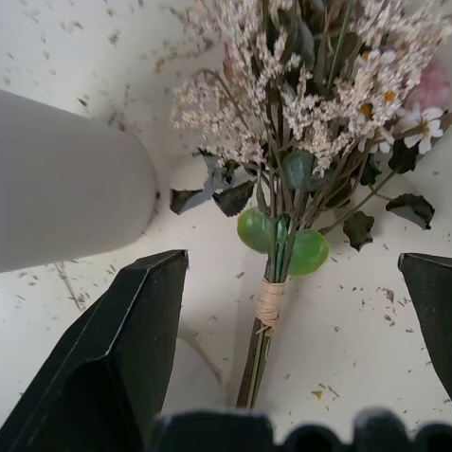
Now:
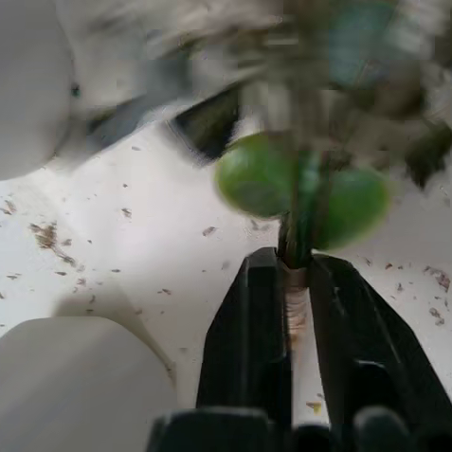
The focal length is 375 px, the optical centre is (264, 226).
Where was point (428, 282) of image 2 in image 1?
[380, 297]
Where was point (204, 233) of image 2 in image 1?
[237, 276]
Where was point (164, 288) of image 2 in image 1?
[212, 315]
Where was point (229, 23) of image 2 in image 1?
[248, 164]
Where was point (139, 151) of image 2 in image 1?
[196, 228]
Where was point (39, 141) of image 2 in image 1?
[137, 226]
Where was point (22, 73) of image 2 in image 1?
[136, 190]
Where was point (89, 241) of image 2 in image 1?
hidden
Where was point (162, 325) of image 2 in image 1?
[211, 342]
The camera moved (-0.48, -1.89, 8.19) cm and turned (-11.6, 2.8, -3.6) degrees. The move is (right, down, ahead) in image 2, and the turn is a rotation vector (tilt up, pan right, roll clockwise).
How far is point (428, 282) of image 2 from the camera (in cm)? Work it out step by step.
Same point in image 1: (380, 297)
Lens distortion: small
Without the rotation = (380, 297) rotated by (11.6, -2.8, 3.6) degrees = (356, 226)
Shift in x = 356 - 428 = -72 px
Pixels from centre = 356 - 264 = 92 px
Depth = (focal length * move right - pixels from centre * move ahead) / shift = (375 * (-0.48) - 92 * 8.19) / (-72) = (-180 - 753.48) / (-72) = -933.48 / (-72) = 13.0 cm
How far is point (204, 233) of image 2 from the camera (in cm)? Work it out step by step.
Same point in image 1: (237, 276)
Lens distortion: small
Without the rotation = (237, 276) rotated by (11.6, -2.8, 3.6) degrees = (218, 197)
Shift in y = 197 - 233 = -36 px
Pixels from centre = 197 - 226 = -29 px
Depth = (focal length * move down - pixels from centre * move ahead) / shift = (375 * (-1.89) - (-29) * 8.19) / (-36) = (-708.75 - (-237.51)) / (-36) = -471.24 / (-36) = 13.1 cm
